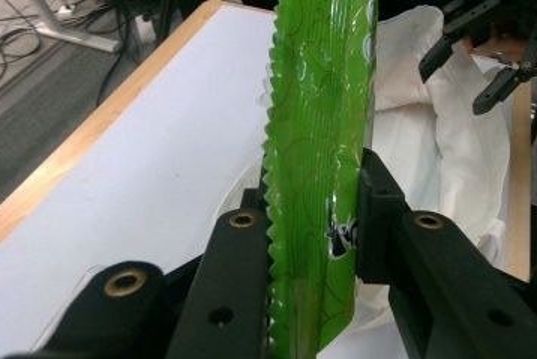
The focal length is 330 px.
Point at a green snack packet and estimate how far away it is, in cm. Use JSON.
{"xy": [318, 135], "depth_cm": 8.8}
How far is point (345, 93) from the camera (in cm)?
8.8
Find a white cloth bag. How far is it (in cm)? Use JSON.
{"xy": [458, 141], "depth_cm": 36.4}
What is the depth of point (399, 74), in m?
0.411
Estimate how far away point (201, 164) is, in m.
0.403
